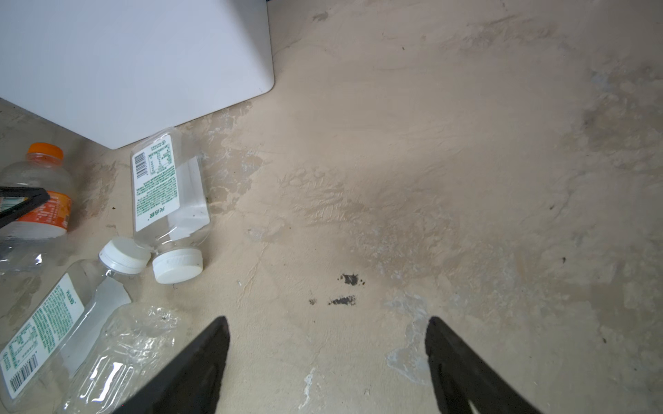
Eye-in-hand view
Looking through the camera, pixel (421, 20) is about 27.4 centimetres away.
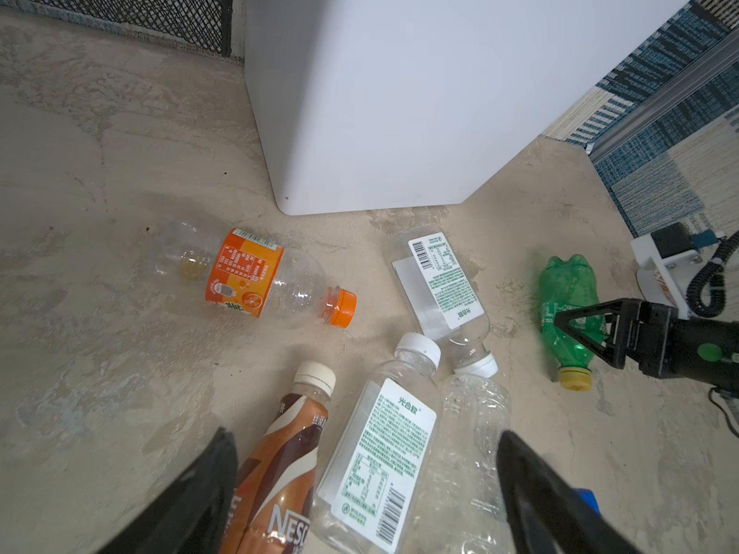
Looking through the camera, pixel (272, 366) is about 26.0 centimetres away.
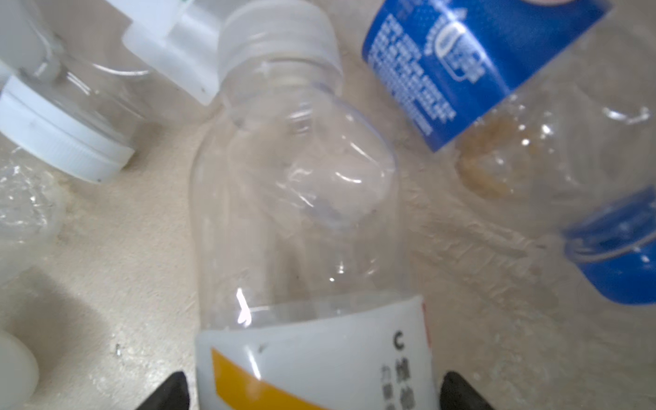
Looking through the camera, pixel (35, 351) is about 12.8 centimetres away.
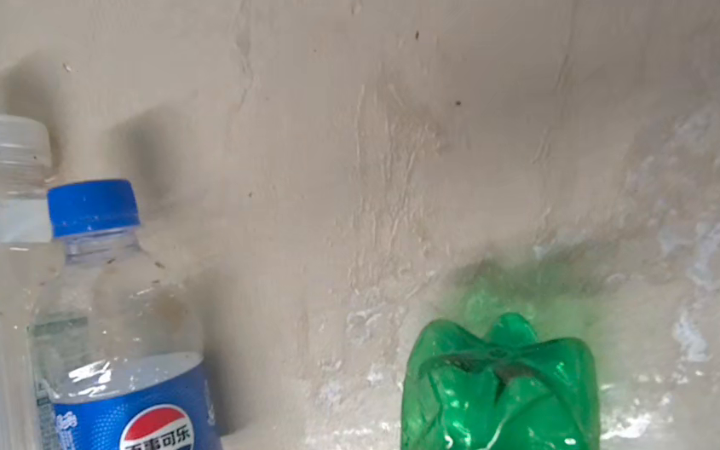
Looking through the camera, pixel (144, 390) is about 20.6 centimetres away.
